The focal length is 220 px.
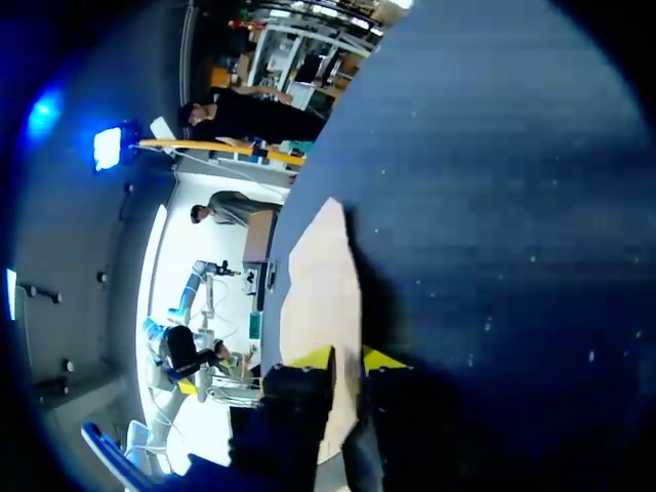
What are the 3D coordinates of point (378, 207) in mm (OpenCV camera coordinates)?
(22, -35, 129)

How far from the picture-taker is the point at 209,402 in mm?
2252

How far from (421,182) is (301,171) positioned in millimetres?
407

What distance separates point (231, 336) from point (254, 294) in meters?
1.626

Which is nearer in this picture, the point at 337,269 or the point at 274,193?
the point at 337,269

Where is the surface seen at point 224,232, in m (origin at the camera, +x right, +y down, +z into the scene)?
(-1.874, -0.496, 3.015)

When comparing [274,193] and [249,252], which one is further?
[274,193]

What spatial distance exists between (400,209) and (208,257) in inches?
134.99

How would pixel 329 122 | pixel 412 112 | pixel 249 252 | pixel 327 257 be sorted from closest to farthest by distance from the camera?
pixel 412 112
pixel 327 257
pixel 329 122
pixel 249 252

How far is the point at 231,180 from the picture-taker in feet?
9.957

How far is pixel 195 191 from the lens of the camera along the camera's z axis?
113.84 inches

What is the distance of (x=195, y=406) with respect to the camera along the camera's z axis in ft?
6.956

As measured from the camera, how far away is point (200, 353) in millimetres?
360

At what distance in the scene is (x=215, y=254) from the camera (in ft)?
9.465

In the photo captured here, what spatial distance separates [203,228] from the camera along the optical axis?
286.9 centimetres

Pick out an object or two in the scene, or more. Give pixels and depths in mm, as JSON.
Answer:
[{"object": "flat box", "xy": [320, 287], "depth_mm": 185}]

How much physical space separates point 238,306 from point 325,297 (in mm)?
3069

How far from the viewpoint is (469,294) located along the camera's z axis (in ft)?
0.212
